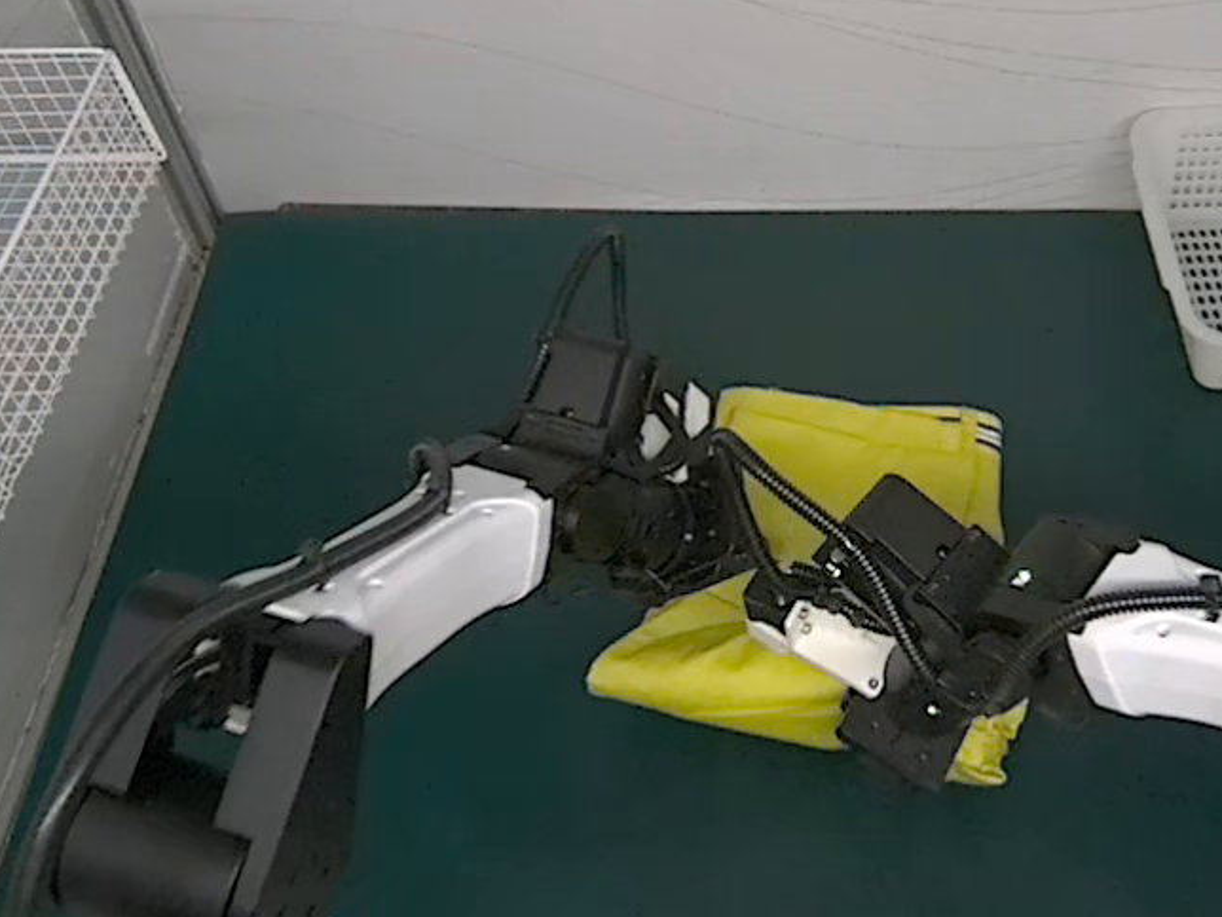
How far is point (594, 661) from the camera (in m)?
0.87
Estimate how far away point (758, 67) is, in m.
1.13
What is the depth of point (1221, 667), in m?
0.55
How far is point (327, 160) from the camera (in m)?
1.22
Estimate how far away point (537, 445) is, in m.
0.76
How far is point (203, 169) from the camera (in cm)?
121.4
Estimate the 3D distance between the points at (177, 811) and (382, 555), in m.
0.12
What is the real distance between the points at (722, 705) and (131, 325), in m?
0.67
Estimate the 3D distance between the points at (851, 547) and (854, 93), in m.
0.58
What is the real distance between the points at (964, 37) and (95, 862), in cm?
86.4
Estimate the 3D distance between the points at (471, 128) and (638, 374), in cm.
47.8
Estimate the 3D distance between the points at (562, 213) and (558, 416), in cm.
52.1
